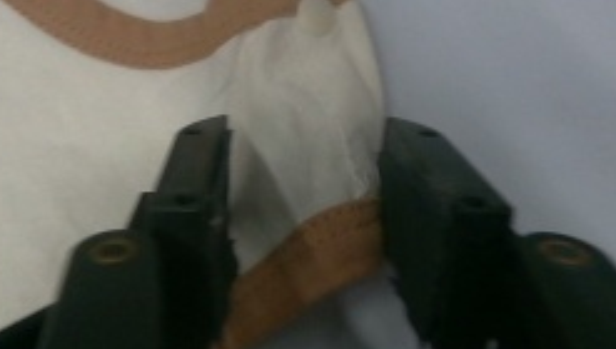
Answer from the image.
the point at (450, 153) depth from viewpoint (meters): 0.085
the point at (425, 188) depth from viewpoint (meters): 0.077
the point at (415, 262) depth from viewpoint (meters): 0.080
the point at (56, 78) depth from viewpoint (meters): 0.112
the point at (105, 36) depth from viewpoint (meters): 0.115
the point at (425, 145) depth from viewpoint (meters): 0.086
